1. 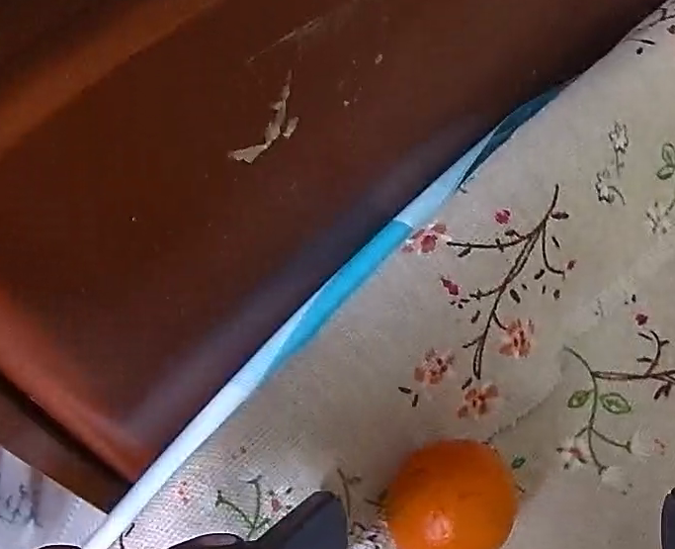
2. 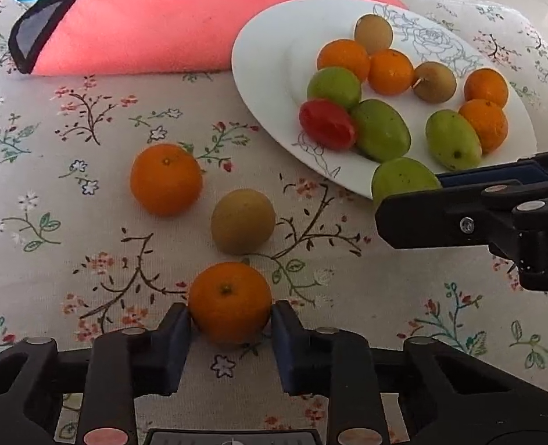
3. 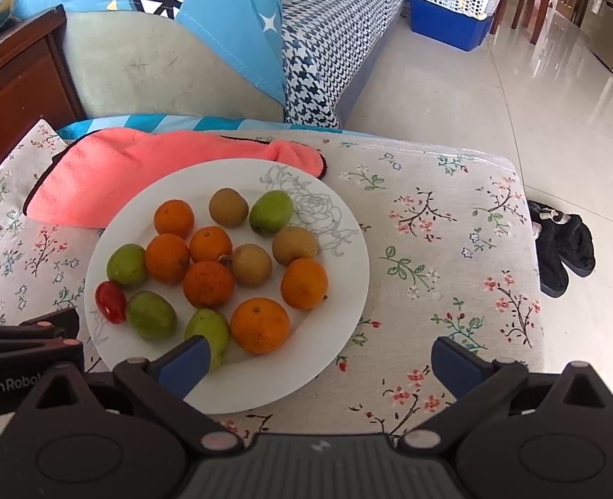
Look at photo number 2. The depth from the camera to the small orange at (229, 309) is 6 inches.
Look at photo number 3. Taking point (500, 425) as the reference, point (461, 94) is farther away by 39 inches.
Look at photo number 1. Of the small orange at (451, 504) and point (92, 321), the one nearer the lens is point (92, 321).
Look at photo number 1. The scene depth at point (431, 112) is 6 inches.
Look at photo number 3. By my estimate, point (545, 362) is 20 inches from the camera.
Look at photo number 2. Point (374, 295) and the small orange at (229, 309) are 3 inches apart.
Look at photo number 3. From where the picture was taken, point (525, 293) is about 9 inches away.
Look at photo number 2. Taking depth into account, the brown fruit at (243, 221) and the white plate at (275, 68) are 5 inches apart.
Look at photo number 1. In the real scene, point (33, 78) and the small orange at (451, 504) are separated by 5 inches, point to point.
